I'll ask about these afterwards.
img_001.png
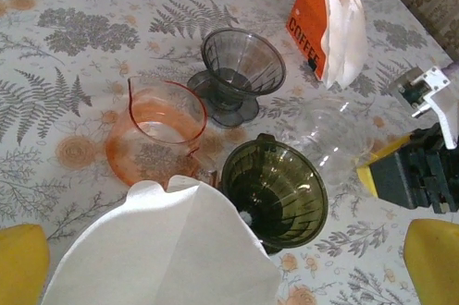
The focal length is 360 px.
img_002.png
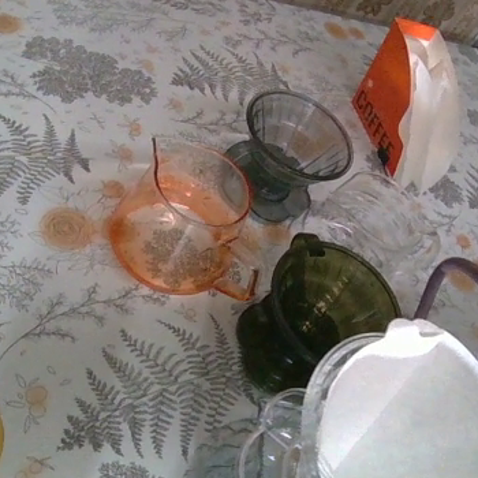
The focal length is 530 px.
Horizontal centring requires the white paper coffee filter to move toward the left.
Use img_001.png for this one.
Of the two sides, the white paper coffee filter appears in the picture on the left.
